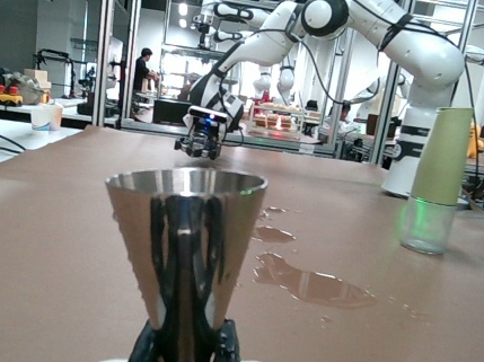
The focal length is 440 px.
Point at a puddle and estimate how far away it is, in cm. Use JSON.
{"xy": [309, 285], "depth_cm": 51.8}
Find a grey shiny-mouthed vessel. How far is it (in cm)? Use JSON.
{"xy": [186, 220], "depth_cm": 10.4}
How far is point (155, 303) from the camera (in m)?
0.12
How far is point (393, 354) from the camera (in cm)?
39.0
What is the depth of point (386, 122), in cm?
181.0
